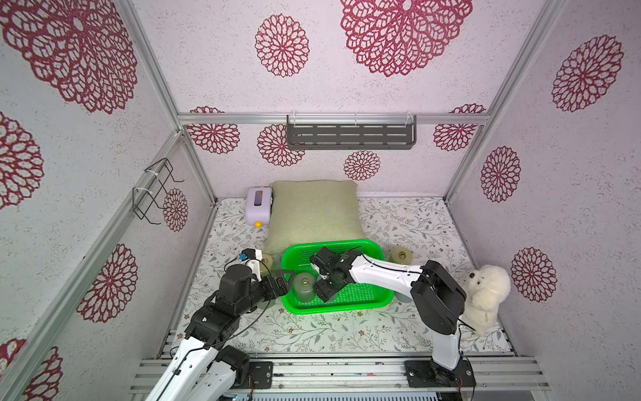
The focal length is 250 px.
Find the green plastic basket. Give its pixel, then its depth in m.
(295, 256), 0.938 m
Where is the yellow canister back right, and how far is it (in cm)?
(401, 255), 92.2 cm
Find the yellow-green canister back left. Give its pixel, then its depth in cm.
(267, 261), 90.6 cm
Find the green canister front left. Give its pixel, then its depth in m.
(303, 283), 0.848 m
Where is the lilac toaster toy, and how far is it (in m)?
(259, 200), 1.098 m
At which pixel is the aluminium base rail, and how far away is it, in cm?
(493, 373), 77.3 cm
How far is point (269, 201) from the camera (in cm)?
111.1
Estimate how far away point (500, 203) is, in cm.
94.5
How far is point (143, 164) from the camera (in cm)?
79.1
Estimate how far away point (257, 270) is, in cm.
65.6
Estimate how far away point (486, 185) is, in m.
1.017
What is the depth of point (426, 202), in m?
1.233
